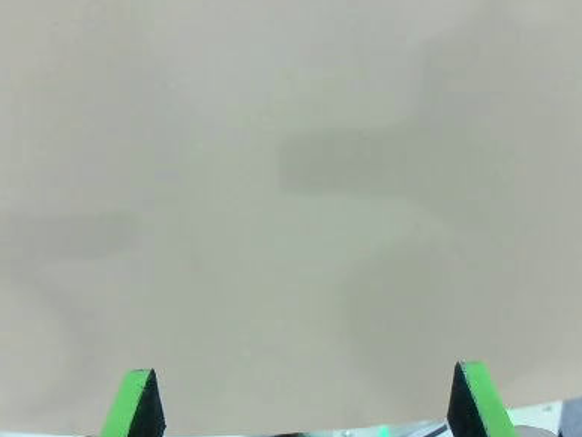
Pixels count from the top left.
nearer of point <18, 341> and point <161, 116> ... point <161, 116>
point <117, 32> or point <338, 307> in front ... point <117, 32>
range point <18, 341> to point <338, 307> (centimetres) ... 24
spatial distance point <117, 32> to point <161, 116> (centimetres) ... 5
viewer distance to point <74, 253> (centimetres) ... 33
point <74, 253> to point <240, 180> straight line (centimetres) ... 12
